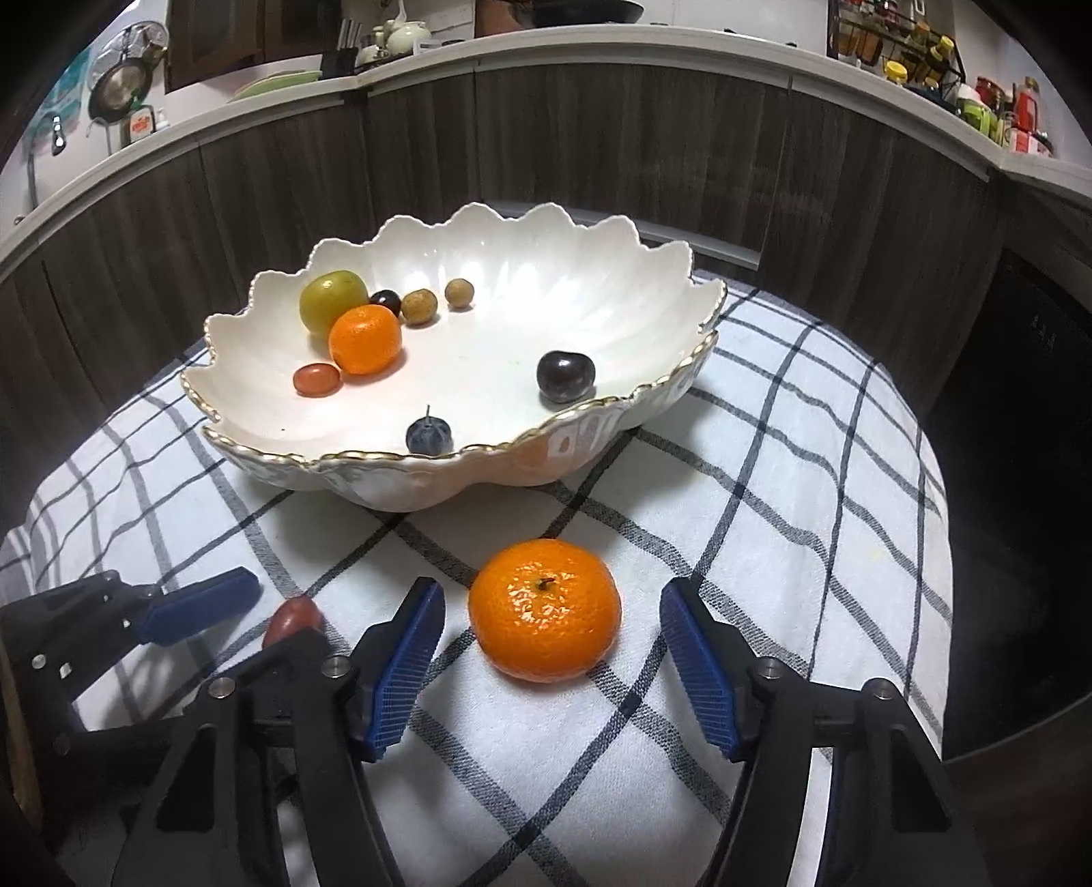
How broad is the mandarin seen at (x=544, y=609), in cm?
My estimate is 4.4 centimetres.
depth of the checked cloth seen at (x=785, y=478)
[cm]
It's about 18.1 centimetres away.
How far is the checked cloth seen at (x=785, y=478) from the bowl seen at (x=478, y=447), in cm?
About 14.9 centimetres apart.
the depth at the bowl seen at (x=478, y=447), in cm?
I'd estimate 11.5 centimetres.
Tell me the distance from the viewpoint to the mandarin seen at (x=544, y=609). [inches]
I'd estimate 4.3 inches.
